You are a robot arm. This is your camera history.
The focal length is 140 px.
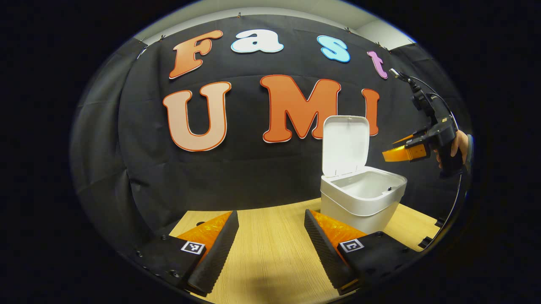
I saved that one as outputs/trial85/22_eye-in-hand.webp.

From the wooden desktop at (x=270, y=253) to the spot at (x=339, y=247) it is 43.2 cm.
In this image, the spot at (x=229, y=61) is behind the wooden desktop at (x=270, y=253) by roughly 6.0 cm.
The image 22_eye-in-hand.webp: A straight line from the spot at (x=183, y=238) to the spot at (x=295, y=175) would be 58.3 cm long.
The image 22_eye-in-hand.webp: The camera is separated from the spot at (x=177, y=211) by 53.8 cm.
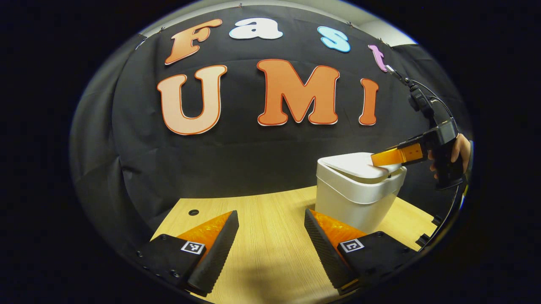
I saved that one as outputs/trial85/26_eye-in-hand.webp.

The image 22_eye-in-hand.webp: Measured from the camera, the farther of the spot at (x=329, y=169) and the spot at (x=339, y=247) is the spot at (x=329, y=169).
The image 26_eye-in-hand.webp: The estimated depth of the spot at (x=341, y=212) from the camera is 25.8 cm.
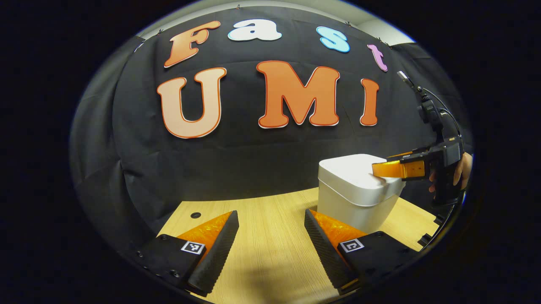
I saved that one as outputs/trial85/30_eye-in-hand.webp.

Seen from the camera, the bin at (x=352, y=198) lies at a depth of 21.7 cm.
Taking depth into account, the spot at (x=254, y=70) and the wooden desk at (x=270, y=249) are 71.8 cm apart.
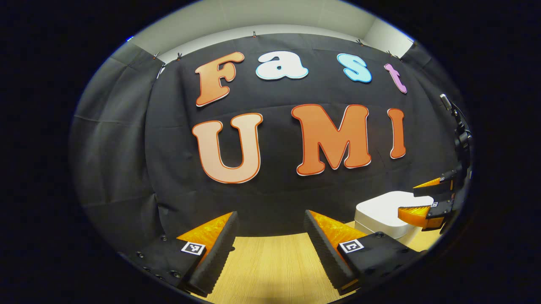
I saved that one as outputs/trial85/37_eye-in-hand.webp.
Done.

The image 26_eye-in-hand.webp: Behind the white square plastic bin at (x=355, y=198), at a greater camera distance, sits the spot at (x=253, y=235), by 18.4 cm.
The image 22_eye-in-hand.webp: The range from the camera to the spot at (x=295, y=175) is 61.7 cm.
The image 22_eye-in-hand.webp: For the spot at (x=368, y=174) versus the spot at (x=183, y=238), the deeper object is the spot at (x=368, y=174).
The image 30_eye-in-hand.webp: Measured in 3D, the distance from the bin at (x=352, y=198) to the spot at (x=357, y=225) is 9.6 cm.
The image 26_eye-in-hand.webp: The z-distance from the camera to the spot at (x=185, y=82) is 37.4 cm.
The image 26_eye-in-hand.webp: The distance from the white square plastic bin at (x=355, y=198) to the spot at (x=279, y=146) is 40.0 cm.
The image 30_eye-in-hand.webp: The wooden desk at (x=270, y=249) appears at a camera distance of 33.8 cm.
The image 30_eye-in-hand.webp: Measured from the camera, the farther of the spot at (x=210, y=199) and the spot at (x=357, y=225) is the spot at (x=210, y=199).
